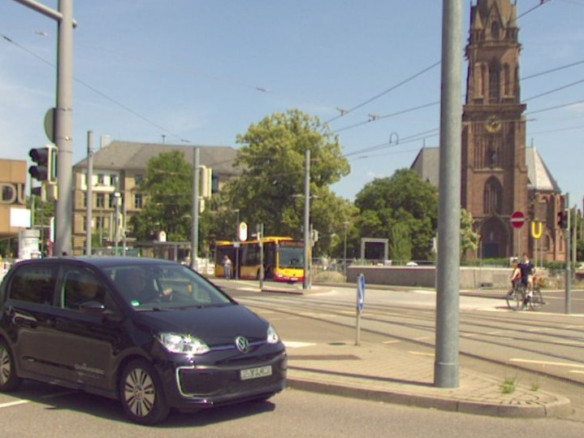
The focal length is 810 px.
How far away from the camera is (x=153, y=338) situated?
24.3ft

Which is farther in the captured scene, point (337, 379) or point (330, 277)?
point (330, 277)

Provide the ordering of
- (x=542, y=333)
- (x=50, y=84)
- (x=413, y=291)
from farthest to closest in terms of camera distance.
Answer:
(x=413, y=291) > (x=542, y=333) > (x=50, y=84)

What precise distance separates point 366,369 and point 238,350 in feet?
7.55

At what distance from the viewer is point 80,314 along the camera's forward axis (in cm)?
764

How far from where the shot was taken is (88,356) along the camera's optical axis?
7621mm

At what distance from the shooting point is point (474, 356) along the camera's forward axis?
40.9ft

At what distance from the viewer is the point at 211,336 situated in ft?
25.1

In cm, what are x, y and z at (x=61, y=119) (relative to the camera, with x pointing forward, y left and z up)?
(1341, 383, 160)

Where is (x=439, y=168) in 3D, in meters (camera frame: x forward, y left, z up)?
(8.43, -1.52, 0.50)

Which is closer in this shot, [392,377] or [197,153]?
[392,377]

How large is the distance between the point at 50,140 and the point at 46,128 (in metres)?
0.20

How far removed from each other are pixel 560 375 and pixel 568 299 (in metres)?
15.2

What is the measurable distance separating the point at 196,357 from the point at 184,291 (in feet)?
3.98

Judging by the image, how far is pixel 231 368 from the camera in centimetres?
770

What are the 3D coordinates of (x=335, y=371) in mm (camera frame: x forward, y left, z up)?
(9380, -505, -1731)

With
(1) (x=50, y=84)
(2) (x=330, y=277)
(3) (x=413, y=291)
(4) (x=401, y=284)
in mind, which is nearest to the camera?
(1) (x=50, y=84)

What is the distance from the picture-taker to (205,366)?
24.5 ft

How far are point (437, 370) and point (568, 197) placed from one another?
55.2ft

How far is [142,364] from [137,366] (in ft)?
0.25

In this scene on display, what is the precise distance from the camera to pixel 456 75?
8.50 m

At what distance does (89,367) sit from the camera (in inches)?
300

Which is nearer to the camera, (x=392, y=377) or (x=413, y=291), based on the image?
(x=392, y=377)
